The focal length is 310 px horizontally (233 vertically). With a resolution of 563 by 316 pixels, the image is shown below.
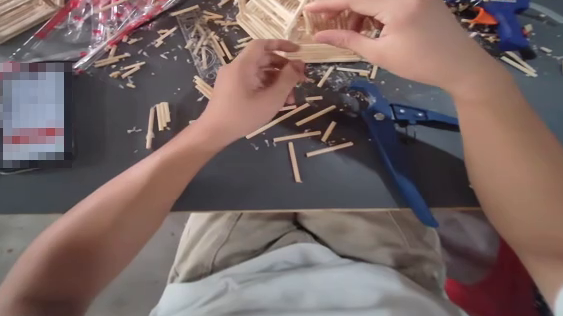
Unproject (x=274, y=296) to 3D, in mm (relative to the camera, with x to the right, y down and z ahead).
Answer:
(-10, 172, 388)

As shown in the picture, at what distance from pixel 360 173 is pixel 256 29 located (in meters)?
0.252

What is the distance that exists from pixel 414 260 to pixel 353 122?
22.3 centimetres

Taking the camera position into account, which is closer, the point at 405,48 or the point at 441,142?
the point at 405,48

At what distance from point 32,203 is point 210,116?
22.3 centimetres

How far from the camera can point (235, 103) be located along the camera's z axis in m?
0.269

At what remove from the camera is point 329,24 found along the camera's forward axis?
0.262 metres

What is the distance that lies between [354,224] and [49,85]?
415mm

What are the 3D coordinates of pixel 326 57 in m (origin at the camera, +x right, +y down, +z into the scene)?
(0.056, -0.157, 0.360)

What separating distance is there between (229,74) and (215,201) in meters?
0.181

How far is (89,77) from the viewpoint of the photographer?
351 mm

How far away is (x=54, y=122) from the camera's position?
12.87 inches

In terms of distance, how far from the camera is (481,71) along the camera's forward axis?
22.3 centimetres

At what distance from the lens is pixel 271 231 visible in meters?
0.468

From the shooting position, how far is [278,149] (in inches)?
14.09

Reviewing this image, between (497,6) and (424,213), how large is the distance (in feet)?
1.118

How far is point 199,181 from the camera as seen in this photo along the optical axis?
36.1 centimetres

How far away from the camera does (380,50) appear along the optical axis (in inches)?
9.09

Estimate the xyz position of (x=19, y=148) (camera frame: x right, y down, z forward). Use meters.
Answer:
(-0.289, -0.010, 0.336)
